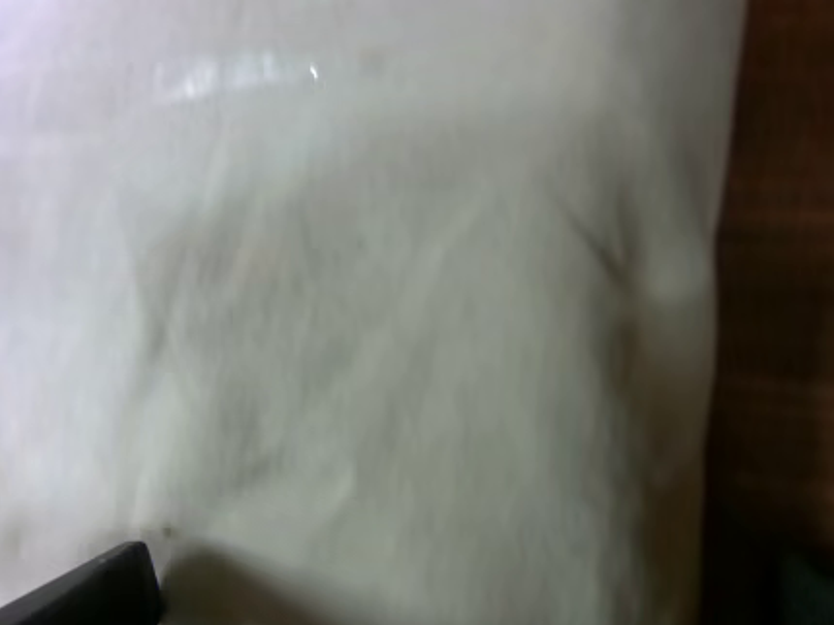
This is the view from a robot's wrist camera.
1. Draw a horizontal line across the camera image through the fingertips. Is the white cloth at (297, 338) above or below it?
above
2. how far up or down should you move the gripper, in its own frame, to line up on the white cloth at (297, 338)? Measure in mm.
up: 32mm
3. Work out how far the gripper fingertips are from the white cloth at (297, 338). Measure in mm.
45mm
